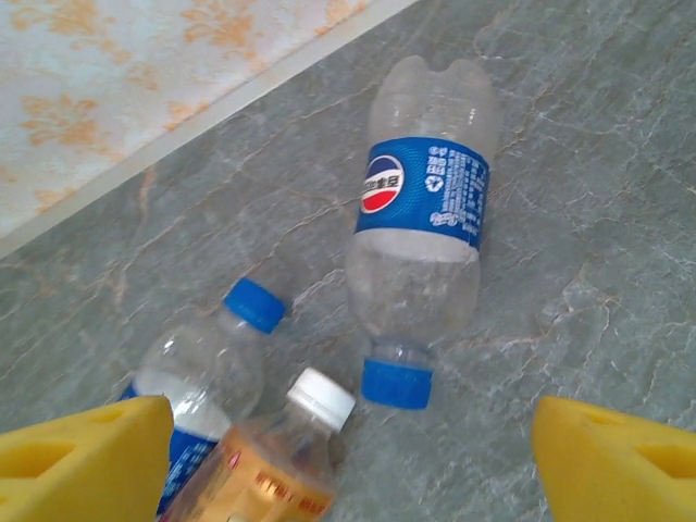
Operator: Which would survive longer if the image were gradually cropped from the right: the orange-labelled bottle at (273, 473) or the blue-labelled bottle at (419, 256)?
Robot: the orange-labelled bottle
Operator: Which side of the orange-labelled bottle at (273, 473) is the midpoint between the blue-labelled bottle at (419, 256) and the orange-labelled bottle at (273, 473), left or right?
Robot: right
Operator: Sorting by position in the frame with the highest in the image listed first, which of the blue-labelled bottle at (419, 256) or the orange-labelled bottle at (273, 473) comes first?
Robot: the blue-labelled bottle
